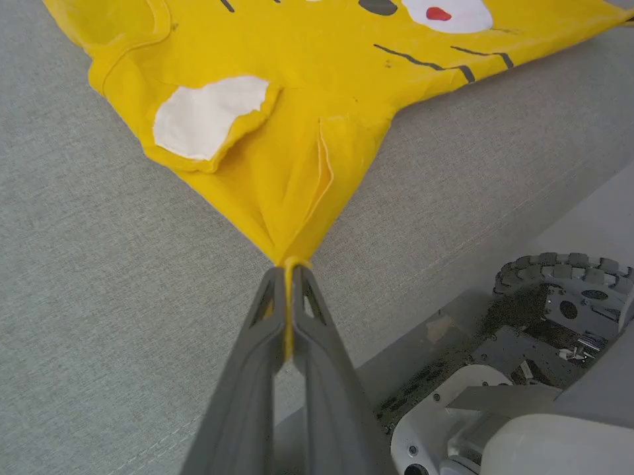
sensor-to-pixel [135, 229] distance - 17.9 cm.
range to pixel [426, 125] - 24.1 cm.
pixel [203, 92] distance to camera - 19.6 cm.
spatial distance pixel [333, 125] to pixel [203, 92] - 8.8 cm.
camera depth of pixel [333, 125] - 17.2 cm.
